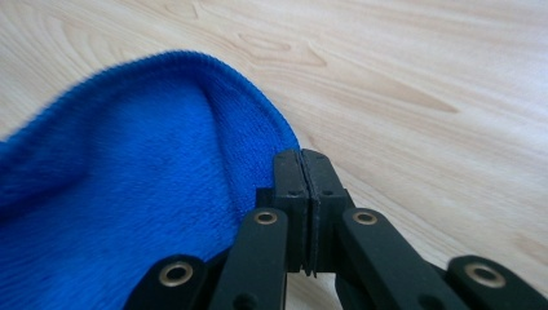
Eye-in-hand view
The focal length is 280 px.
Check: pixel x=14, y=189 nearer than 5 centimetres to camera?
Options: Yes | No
No
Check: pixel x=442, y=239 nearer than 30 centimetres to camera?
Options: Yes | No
Yes
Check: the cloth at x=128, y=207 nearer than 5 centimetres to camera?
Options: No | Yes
No
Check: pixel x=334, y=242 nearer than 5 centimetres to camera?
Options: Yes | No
No
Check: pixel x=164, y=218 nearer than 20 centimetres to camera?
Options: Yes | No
Yes
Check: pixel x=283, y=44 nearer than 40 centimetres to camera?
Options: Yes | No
Yes
